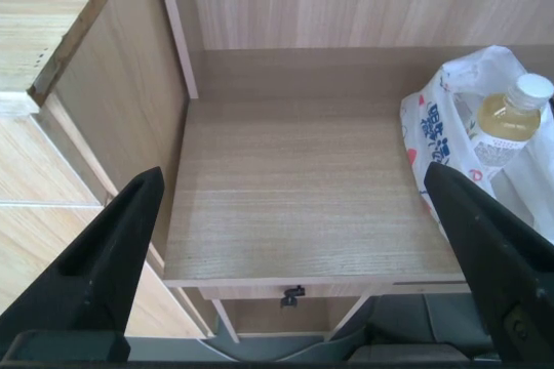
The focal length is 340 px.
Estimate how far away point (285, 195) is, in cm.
49.2
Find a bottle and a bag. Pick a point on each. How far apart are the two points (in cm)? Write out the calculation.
Bottle: at (504, 123), depth ≈ 38.5 cm
Bag: at (536, 188), depth ≈ 46.3 cm
Offset in the image plane ≈ 12.4 cm
Depth offset = 46.3 - 38.5 = 7.8 cm
Distance = sqrt(offset in the image plane^2 + depth offset^2) = sqrt(12.4^2 + 7.8^2) = 14.6 cm
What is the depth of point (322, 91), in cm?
61.8
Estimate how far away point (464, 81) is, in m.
0.551
